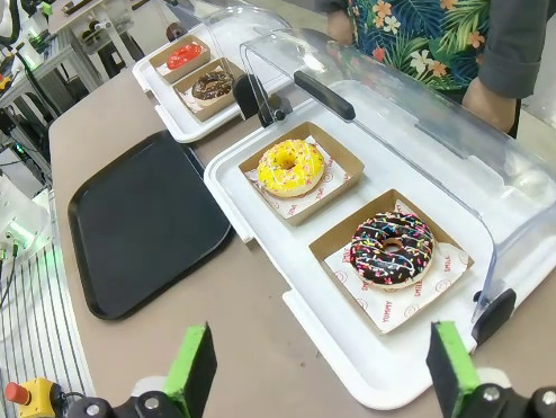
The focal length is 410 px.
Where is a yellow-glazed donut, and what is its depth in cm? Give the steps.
Position in the image: (290, 167)
Opposite edges: (258, 168), (323, 168)
Size in the image = 323 - 258 = 65 px
Real size ≈ 9.3 cm
Distance from the camera = focal length · real size / size in the image = 410 · 9.3 / 65 = 58.7 cm
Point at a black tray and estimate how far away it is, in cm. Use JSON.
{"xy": [149, 221], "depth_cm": 62.1}
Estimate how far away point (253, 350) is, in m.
0.444
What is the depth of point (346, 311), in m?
0.437
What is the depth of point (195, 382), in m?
0.111
